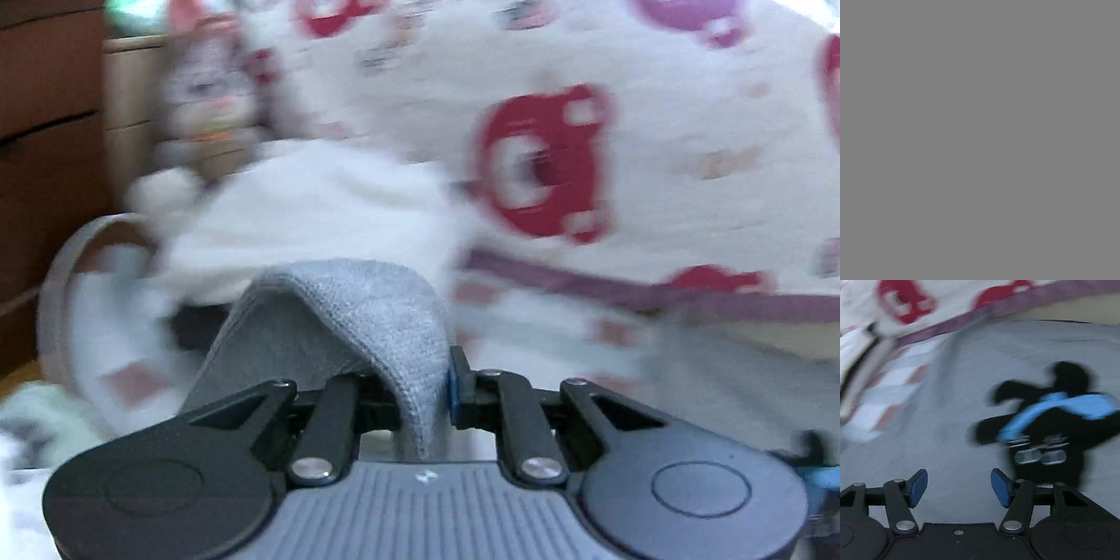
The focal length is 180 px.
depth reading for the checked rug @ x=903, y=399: 0.353 m
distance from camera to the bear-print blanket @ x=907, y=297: 0.447 m
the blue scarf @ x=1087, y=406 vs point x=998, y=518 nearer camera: point x=998, y=518
